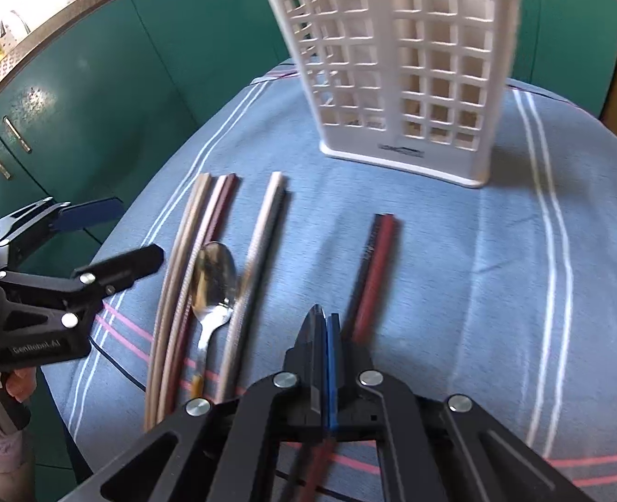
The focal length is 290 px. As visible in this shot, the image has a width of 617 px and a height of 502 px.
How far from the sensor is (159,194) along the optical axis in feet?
0.86

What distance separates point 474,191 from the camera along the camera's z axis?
174 millimetres

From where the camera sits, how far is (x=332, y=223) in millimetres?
190

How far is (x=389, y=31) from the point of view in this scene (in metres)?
0.11

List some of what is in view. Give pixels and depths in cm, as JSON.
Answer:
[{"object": "cloth", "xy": [470, 275], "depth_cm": 14.7}, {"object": "white basket", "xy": [401, 66], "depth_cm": 12.9}]

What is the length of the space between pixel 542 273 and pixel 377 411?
0.14 meters

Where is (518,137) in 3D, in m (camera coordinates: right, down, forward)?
(0.179, -0.099, 0.182)

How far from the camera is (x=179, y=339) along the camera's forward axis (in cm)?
17.0

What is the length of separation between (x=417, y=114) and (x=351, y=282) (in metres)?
0.11

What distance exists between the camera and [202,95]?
0.61 meters

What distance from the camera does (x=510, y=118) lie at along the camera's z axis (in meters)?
0.19

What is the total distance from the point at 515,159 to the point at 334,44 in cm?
16.3

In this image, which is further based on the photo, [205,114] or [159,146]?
[205,114]

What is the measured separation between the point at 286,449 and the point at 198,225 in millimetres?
178

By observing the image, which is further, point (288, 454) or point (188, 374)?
point (188, 374)

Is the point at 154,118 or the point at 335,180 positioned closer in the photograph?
the point at 335,180

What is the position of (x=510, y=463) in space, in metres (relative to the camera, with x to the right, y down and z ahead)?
(0.048, 0.052, 0.041)

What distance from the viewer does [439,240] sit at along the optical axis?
6.45 inches
